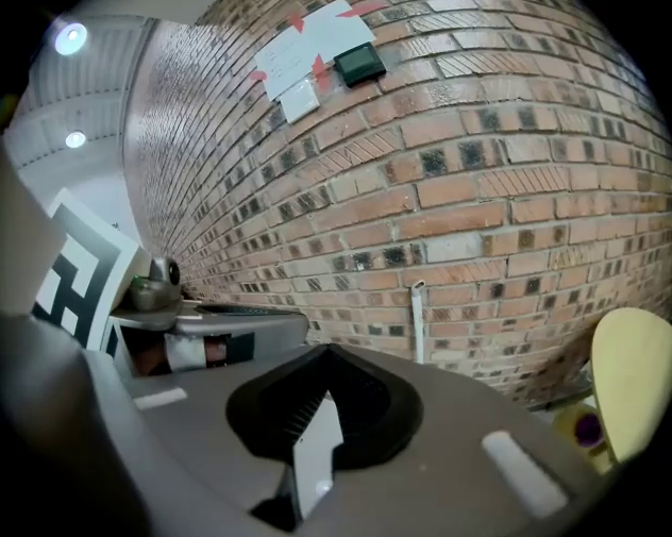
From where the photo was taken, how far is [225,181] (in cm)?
46.2

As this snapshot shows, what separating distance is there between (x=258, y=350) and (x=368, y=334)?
0.471m

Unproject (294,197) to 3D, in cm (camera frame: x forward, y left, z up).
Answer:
(39.2, 11.0, 18.6)

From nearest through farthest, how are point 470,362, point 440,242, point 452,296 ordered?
point 440,242 < point 452,296 < point 470,362

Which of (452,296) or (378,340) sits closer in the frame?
(452,296)

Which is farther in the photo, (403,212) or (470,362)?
(470,362)

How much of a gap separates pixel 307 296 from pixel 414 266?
0.346 metres

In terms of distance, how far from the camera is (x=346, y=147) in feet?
0.948

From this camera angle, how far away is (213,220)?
1.936 ft

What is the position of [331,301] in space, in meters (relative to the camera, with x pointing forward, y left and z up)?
(0.501, 0.015, -0.104)

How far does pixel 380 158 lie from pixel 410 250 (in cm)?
20.2

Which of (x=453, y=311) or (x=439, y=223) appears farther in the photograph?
(x=453, y=311)

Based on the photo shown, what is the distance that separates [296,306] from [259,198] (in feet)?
1.298

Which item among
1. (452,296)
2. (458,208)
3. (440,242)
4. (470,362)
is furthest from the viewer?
(470,362)

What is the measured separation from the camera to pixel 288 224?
438mm

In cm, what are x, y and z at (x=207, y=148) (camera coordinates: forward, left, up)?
(42.7, 49.1, 46.0)

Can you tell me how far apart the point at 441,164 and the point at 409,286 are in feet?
0.900

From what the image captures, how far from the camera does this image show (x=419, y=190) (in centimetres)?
27.6

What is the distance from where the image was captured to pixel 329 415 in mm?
801

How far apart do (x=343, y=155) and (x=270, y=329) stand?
0.350 metres

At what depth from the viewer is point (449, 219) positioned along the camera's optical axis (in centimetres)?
27.4

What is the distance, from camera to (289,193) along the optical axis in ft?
1.281

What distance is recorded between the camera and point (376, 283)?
40.5cm
